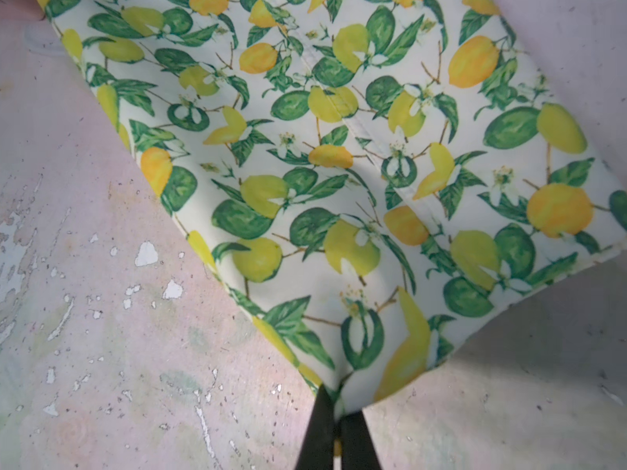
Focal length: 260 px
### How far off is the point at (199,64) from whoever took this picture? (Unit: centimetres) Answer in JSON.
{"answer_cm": 18.5}

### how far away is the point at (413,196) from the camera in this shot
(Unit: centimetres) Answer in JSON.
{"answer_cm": 14.5}

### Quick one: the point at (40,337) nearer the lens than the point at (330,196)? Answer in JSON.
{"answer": false}

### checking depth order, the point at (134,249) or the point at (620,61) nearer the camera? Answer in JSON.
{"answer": "point at (620,61)"}

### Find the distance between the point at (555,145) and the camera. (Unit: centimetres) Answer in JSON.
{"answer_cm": 11.6}

